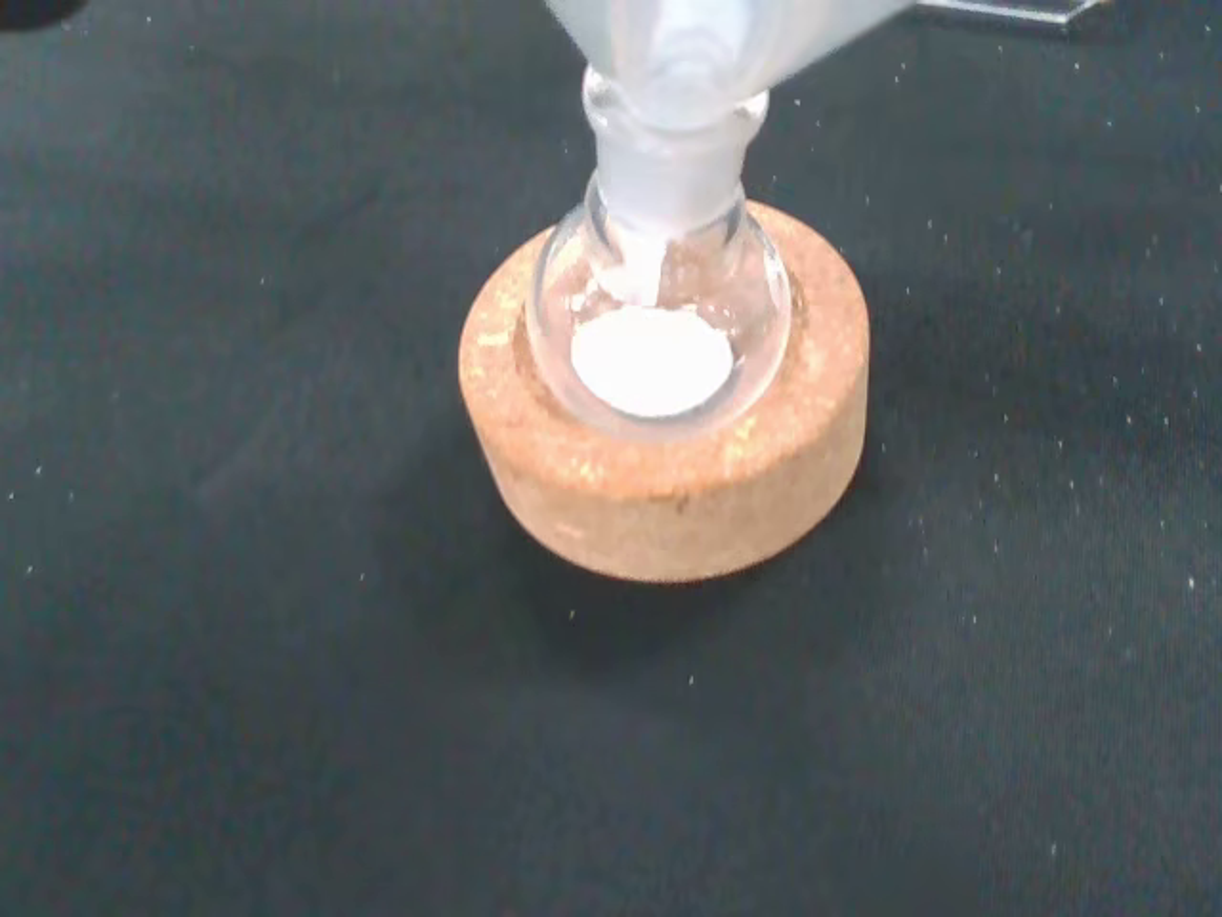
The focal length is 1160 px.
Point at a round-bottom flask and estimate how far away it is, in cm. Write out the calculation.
Position in the image: (659, 318)
Opposite edges: (546, 245), (788, 281)
Span in pixels = sqrt((788 - 546)^2 + (281 - 245)^2) = 245 px
Real span ≈ 4.5 cm
Distance = focal length * real span / span in pixels = 1160 * 4.5 / 245 = 21.3 cm
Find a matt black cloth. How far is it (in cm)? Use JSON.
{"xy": [230, 725], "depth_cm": 21.8}
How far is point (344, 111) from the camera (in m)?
0.328
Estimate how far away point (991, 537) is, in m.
0.221
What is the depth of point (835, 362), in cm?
21.2
